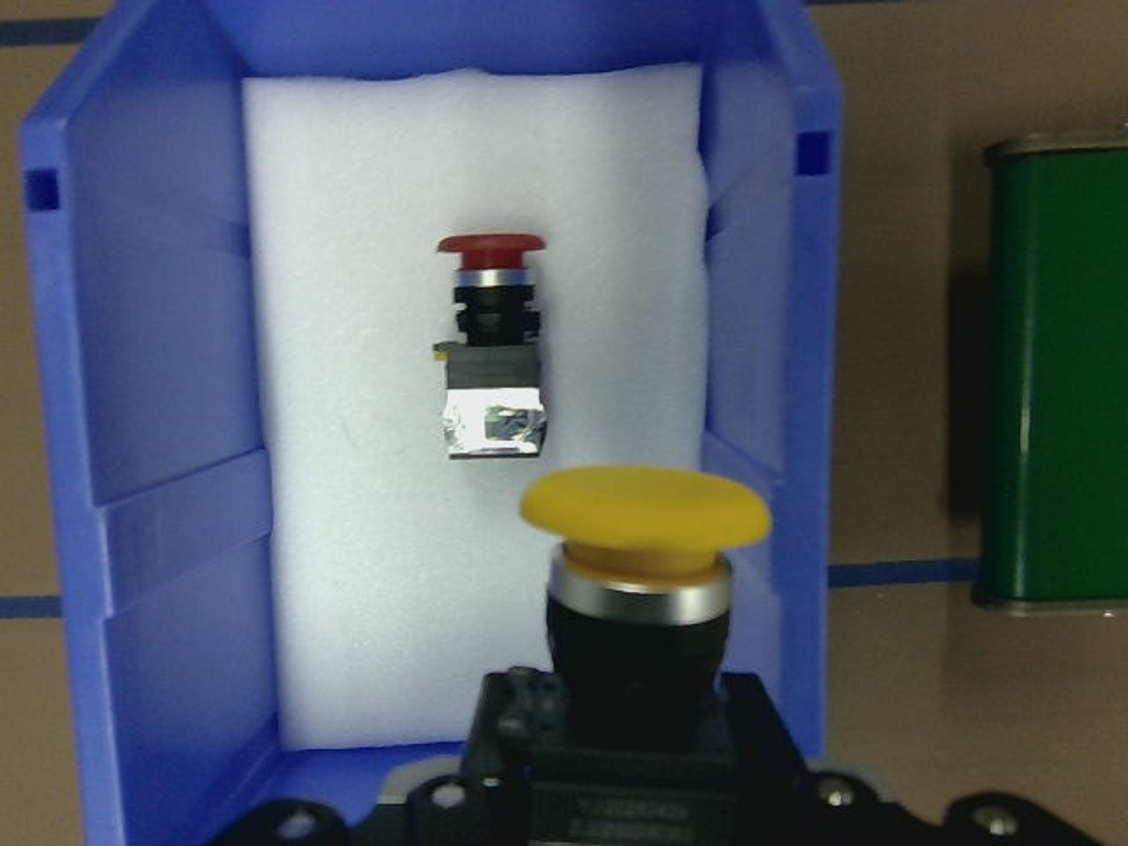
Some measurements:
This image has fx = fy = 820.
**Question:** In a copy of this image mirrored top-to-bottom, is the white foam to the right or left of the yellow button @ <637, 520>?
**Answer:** left

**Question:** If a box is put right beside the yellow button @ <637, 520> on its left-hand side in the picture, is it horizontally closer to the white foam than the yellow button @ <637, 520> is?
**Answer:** yes

